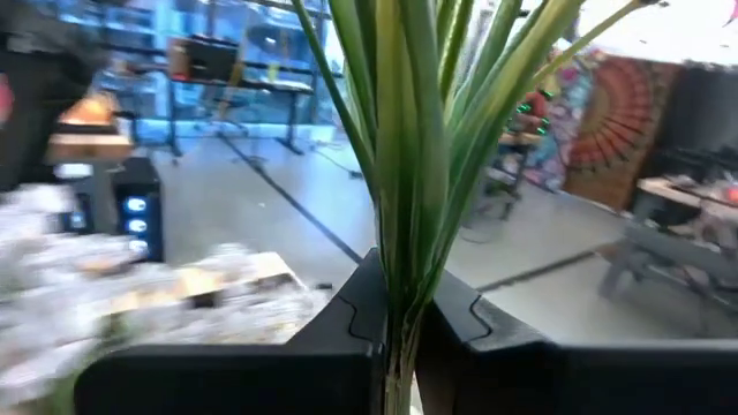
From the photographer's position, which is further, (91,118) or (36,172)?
(91,118)

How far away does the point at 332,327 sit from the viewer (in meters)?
0.062

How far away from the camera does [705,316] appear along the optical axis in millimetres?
2262

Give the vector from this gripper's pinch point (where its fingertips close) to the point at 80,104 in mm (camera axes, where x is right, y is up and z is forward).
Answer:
(-344, 134, 321)

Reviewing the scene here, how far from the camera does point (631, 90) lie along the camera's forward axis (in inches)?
154.50

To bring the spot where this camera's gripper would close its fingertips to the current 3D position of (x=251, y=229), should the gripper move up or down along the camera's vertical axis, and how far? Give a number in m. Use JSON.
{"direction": "down", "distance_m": 0.162}

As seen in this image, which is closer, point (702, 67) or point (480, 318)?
point (480, 318)

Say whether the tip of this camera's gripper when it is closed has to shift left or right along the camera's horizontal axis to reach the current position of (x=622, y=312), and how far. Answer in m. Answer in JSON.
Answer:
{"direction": "right", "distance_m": 1.609}

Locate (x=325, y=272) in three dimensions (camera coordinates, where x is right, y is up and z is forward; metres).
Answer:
(-0.248, -0.413, 2.249)

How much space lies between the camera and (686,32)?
3.527 m

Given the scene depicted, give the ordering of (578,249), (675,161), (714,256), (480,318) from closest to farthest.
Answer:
(480,318) → (714,256) → (675,161) → (578,249)

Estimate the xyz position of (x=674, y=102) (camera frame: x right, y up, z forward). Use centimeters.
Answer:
(301.6, 99.8, 363.1)

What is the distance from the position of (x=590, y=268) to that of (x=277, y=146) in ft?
11.332

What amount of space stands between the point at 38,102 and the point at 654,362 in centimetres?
53.2

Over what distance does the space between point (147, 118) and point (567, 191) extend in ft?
15.865

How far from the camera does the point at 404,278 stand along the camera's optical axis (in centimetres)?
8.5

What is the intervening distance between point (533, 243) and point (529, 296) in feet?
2.881

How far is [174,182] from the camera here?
10.097 feet

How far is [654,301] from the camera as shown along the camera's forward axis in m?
2.541

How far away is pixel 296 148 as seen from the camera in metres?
4.563

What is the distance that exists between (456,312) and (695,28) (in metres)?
4.877

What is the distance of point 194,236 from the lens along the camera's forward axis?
7.805 ft

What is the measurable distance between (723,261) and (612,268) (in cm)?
59.1

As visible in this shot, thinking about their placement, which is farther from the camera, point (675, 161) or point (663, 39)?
point (663, 39)

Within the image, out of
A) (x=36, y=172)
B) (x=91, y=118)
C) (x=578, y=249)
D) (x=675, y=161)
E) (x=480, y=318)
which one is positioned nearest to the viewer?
(x=480, y=318)

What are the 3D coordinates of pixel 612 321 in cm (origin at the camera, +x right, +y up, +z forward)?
(149.7, -71.5, 225.4)

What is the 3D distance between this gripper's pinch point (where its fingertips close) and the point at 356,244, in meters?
2.542
